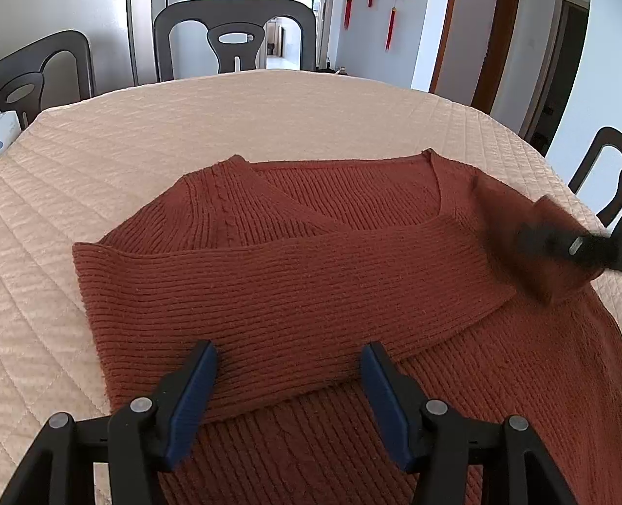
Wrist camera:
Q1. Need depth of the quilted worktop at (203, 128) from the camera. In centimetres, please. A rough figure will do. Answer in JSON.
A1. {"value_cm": 31}

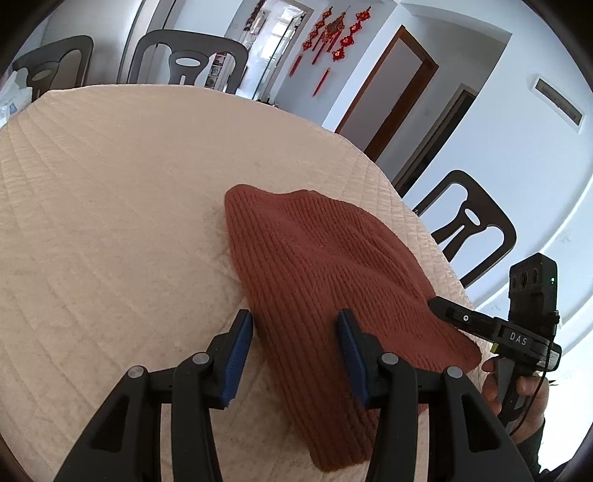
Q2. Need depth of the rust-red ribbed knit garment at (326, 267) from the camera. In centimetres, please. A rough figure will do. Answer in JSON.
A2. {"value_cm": 16}

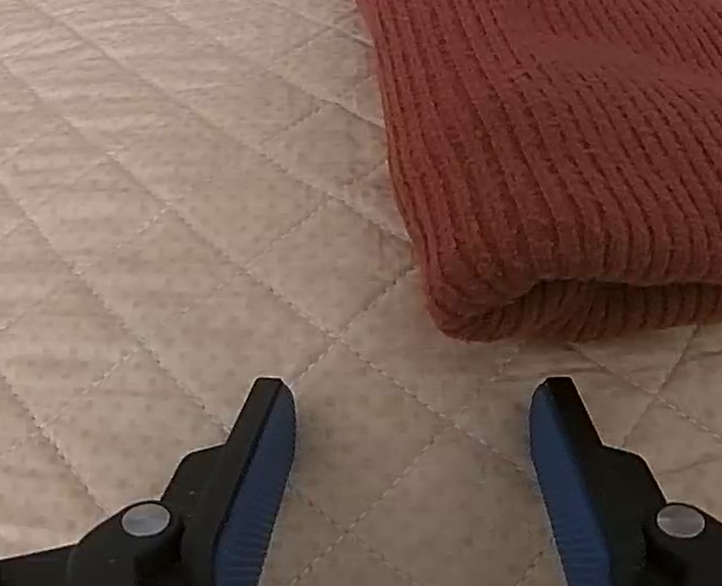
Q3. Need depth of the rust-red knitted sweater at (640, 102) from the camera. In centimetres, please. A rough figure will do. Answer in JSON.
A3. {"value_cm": 13}

